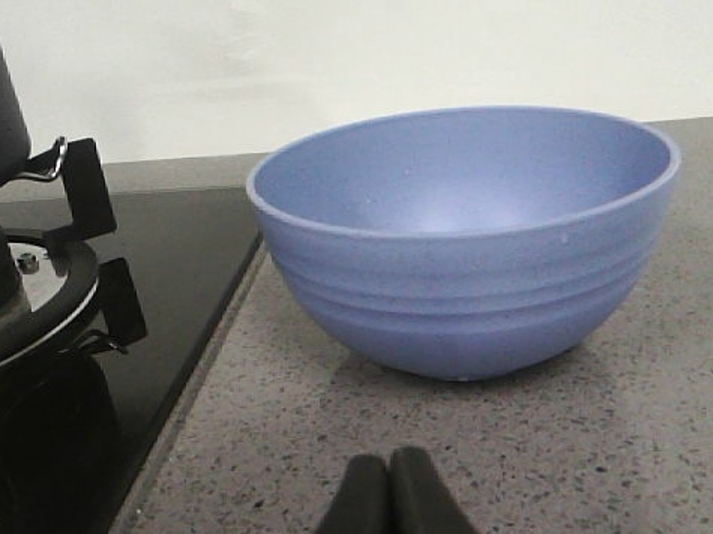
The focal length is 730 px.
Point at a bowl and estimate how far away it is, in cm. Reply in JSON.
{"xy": [457, 243], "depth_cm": 19.7}
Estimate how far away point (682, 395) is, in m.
0.25
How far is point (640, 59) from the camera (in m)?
0.57
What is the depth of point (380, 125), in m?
0.32
